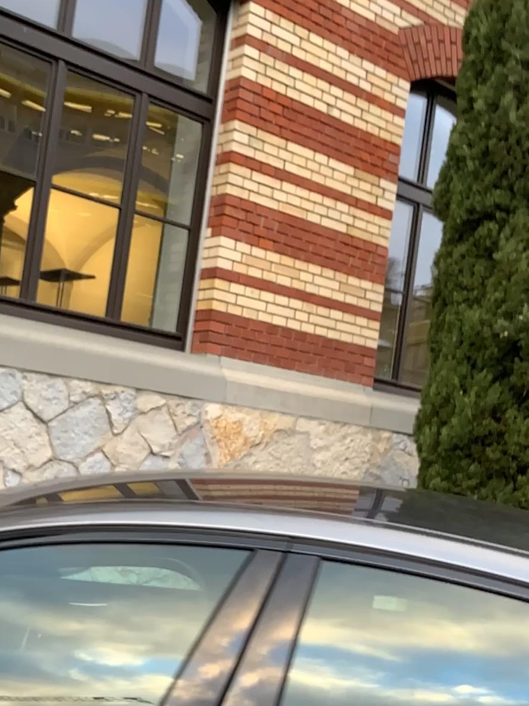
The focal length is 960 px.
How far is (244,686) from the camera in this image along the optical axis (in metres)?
1.41

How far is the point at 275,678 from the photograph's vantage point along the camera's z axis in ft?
4.70

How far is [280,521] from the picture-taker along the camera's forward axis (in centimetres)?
153

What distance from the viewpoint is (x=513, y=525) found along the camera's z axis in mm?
1642

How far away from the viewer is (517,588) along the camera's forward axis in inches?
57.3

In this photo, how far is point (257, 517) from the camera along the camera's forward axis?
61.2 inches
